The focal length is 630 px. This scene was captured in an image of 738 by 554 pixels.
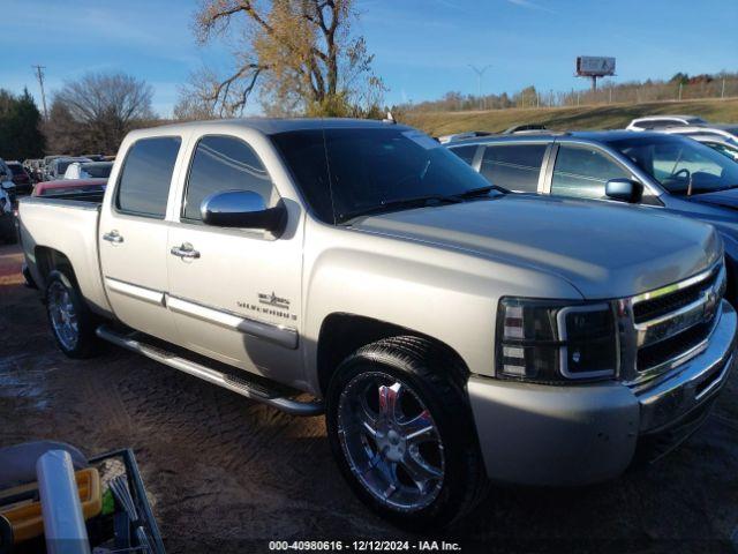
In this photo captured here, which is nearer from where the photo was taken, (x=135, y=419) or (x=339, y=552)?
(x=339, y=552)

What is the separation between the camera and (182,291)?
3879 millimetres

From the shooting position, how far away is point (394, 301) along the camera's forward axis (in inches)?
106

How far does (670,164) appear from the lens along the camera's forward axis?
6.16 meters

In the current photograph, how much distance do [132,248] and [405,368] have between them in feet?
8.08

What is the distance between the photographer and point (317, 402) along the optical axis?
332 centimetres

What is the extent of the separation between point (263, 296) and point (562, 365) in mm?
1638

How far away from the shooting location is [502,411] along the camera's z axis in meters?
2.40

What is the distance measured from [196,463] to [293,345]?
0.99m

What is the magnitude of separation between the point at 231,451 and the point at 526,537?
1759mm

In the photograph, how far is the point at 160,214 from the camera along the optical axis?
13.5 ft

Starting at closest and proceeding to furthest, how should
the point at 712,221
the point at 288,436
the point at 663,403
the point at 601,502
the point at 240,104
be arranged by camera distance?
the point at 663,403
the point at 601,502
the point at 288,436
the point at 712,221
the point at 240,104

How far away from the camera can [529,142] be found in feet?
21.7

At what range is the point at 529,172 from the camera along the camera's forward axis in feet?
21.3

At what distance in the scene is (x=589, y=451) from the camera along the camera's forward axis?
91.9 inches

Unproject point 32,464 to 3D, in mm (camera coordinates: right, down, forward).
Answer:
(-1087, 606, 2051)

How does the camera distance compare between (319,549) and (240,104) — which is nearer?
(319,549)

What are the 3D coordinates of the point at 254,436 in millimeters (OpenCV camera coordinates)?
(-703, 979, 3889)

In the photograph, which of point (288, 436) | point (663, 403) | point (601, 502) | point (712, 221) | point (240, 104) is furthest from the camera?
point (240, 104)

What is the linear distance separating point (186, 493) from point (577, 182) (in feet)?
15.2

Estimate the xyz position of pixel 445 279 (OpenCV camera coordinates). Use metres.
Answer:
(0.31, 0.01, 2.55)

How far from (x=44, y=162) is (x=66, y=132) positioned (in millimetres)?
24021

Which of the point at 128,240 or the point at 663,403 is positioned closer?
the point at 663,403
